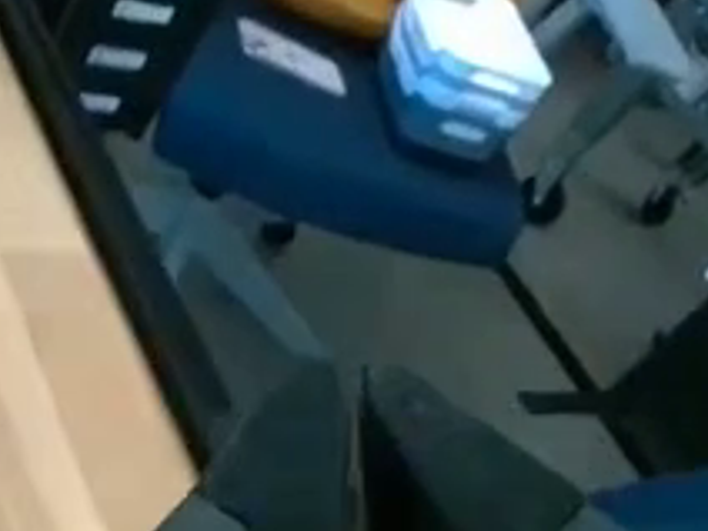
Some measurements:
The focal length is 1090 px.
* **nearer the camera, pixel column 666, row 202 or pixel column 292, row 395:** pixel column 292, row 395
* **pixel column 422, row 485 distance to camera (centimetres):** 7.9
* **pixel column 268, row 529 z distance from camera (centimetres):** 6.9
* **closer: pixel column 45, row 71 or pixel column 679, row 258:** pixel column 45, row 71
